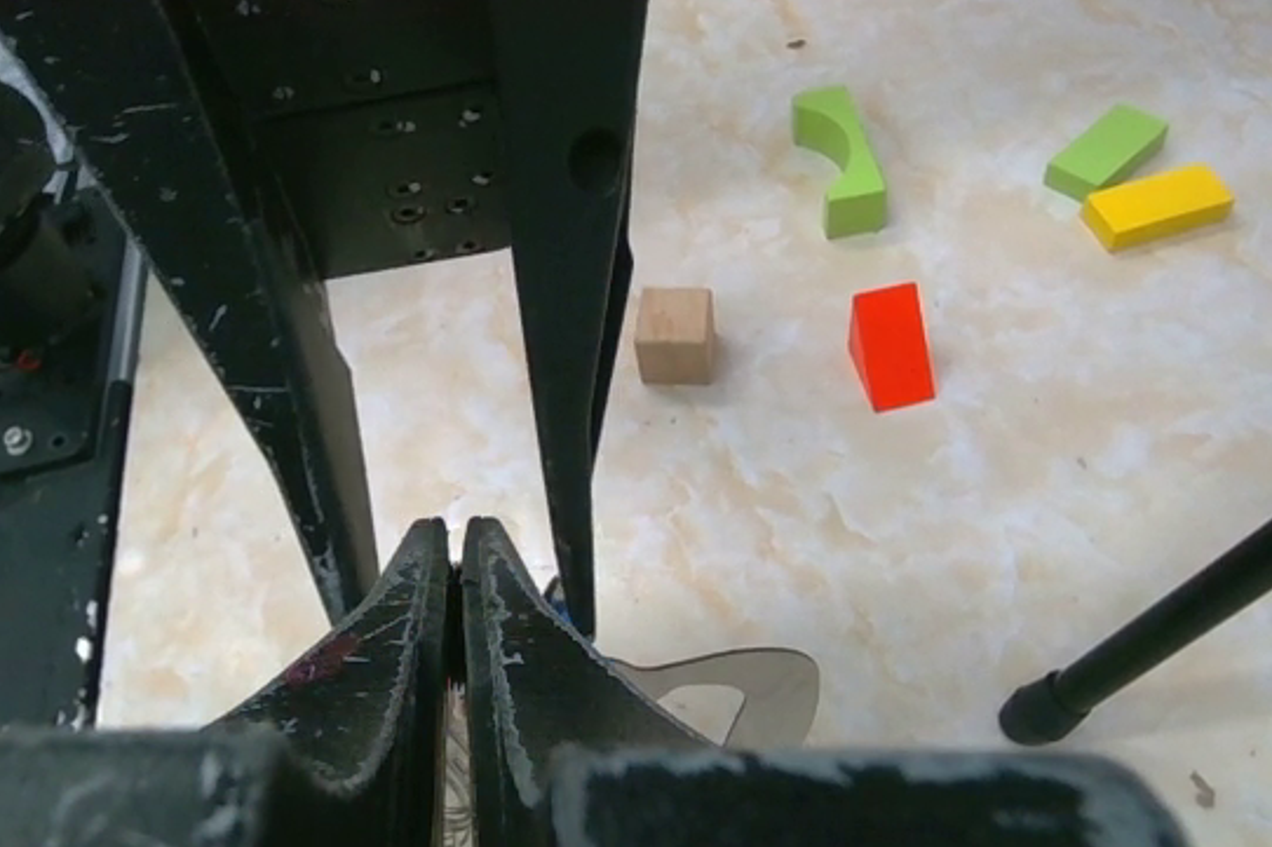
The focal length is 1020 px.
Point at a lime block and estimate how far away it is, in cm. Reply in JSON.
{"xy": [1111, 146], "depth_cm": 44.6}
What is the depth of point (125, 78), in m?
0.12
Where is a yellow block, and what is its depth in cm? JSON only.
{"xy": [1155, 207], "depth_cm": 42.3}
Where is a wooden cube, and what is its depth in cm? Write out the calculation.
Pixel: (679, 331)
Opposite edges: (677, 287), (677, 385)
Span in the image = 385 - 287 = 98 px
Real span ≈ 4.2 cm
Depth = focal length · real span / span in the image = 1020 · 4.2 / 98 = 43.7 cm
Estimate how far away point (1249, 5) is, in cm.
49.5
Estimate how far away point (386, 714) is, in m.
0.08
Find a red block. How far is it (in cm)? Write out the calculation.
Pixel: (888, 348)
Opposite edges: (877, 286), (900, 408)
Span in the image = √((900 - 877)² + (408 - 286)²) = 124 px
Real span ≈ 5.0 cm
Depth = focal length · real span / span in the image = 1020 · 5.0 / 124 = 41.1 cm
